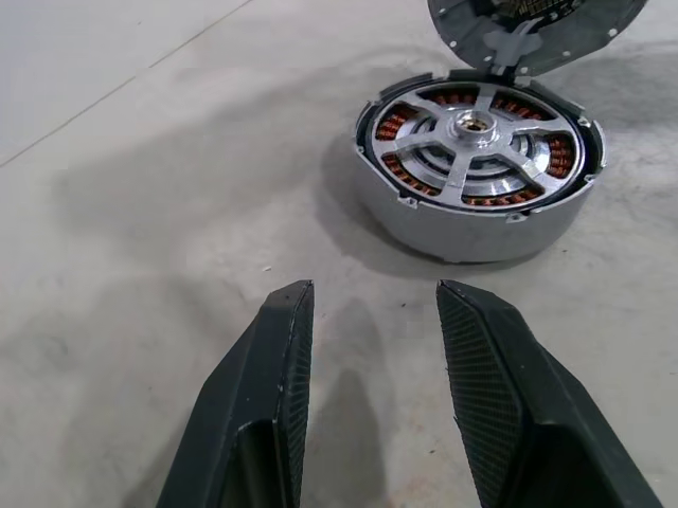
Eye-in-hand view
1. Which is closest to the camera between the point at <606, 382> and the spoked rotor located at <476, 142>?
the point at <606, 382>
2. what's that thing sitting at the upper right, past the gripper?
It's a round metal motor unit with its cover open, showing copper windings inside.
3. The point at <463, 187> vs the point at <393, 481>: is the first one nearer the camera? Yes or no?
no
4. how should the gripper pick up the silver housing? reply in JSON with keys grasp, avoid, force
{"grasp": "outer side walls of the housing", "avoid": "exposed copper windings and the raised cover", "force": "firm but moderate"}
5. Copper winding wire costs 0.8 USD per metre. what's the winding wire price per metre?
0.8 USD per metre
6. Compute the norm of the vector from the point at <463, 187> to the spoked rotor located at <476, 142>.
approximately 21 mm
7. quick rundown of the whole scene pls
Two black gripper fingers with ridged inner faces reach in from the bottom, open and empty. Beyond them an opened motor unit sits on a pale, scuffed surface with its cover raised. Soft shadows fall across the surface.
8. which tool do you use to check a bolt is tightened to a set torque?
A torque wrench
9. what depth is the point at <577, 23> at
approximately 148 mm
